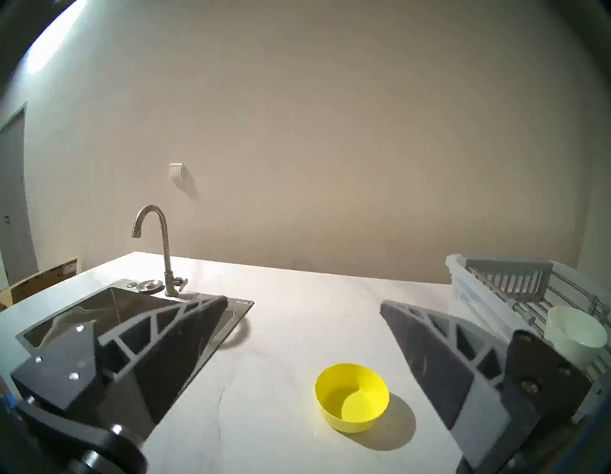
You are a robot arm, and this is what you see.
In this photo, does point <446, 70> lie less than 190 cm from the point the shot was taken from?
(A) Yes
(B) No
Answer:
A
Depth check: which is nearer the camera, point <205, 390> or point <334, 324>?
(A) point <334, 324>
(B) point <205, 390>
Answer:
B
Where along the depth axis is point <476, 239>, counting from the camera?
(A) 102.1 cm
(B) 59.9 cm
Answer:
A
Where along the depth axis is point <337, 179>, counting from the camera?
(A) 37.9 cm
(B) 22.6 cm
(C) 106.6 cm
(D) 63.6 cm
Answer:
C
Depth of point <267, 359> from the viewer?
(A) 46.5 cm
(B) 144.1 cm
(C) 81.9 cm
(D) 253.5 cm
Answer:
A
